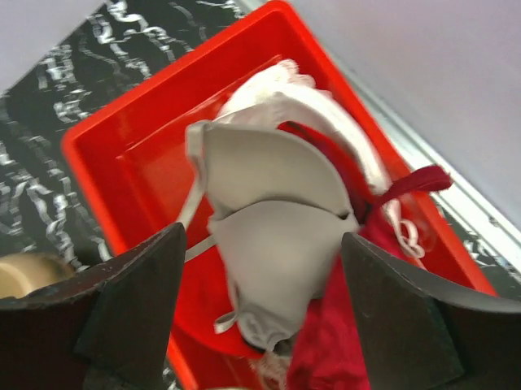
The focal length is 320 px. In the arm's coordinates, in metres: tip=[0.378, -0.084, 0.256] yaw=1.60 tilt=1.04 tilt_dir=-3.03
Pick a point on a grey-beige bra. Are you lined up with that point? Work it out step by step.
Grey-beige bra: at (277, 219)
Going straight down, the gripper lands at: (284, 245)
Gap right in the image ≈ -0.006 m
Gap up in the image ≈ 0.022 m
Image right, in the arm's axes = (cos(yaw), sin(yaw)) = (cos(1.60), sin(1.60)) = (-0.029, 1.000)
Image up, in the arm's axes = (-sin(yaw), cos(yaw)) = (-1.000, -0.029)
Move = gap right × image right + gap up × image up = -0.006 × (-0.029, 1.000) + 0.022 × (-1.000, -0.029) = (-0.022, -0.007) m
Goal = tip + move = (0.378, -0.084) + (-0.022, -0.007) = (0.356, -0.091) m
Distance to move = √((-0.022)² + (-0.007)²) = 0.023 m
Lined up (within 0.02 m)? 0.023 ≥ 0.02, so no
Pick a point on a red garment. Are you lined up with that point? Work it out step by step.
Red garment: at (333, 348)
Going straight down, the gripper lands at: (284, 245)
Gap right in the image ≈ 0.038 m
Gap up in the image ≈ -0.085 m
Image right, in the arm's axes = (cos(yaw), sin(yaw)) = (cos(1.60), sin(1.60)) = (-0.029, 1.000)
Image up, in the arm's axes = (-sin(yaw), cos(yaw)) = (-1.000, -0.029)
Move = gap right × image right + gap up × image up = 0.038 × (-0.029, 1.000) + (-0.085) × (-1.000, -0.029) = (0.084, 0.040) m
Goal = tip + move = (0.378, -0.084) + (0.084, 0.040) = (0.462, -0.044) m
Distance to move = √(0.084² + 0.040²) = 0.093 m
Lined up (within 0.02 m)? 0.093 ≥ 0.02, so no
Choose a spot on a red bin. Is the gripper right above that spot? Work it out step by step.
Red bin: at (105, 162)
Going straight down, the gripper lands at: (284, 245)
Gap right in the image ≈ -0.219 m
Gap up in the image ≈ 0.101 m
Image right, in the arm's axes = (cos(yaw), sin(yaw)) = (cos(1.60), sin(1.60)) = (-0.029, 1.000)
Image up, in the arm's axes = (-sin(yaw), cos(yaw)) = (-1.000, -0.029)
Move = gap right × image right + gap up × image up = -0.219 × (-0.029, 1.000) + 0.101 × (-1.000, -0.029) = (-0.095, -0.222) m
Goal = tip + move = (0.378, -0.084) + (-0.095, -0.222) = (0.283, -0.306) m
Distance to move = √((-0.095)² + (-0.222)²) = 0.241 m
Lined up (within 0.02 m)? 0.241 ≥ 0.02, so no
